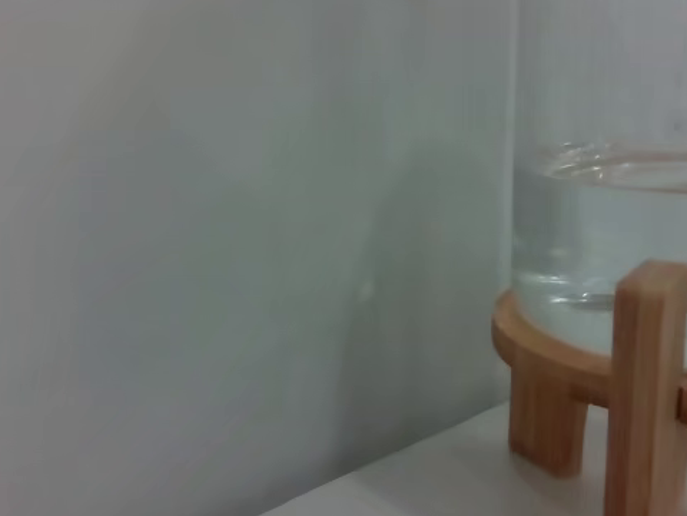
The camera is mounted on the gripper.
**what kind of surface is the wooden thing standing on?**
it's standing on a flat white surface.

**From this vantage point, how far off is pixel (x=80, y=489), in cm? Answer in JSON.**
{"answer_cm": 34.9}

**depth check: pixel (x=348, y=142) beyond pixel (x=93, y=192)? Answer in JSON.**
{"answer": true}

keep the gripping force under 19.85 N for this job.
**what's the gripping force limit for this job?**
19.85 N

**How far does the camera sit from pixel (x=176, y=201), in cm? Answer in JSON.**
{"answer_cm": 35.0}

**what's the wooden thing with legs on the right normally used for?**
holding up a container

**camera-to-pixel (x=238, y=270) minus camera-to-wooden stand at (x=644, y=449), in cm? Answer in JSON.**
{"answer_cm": 11.5}

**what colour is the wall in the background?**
the wall is a pale grey.

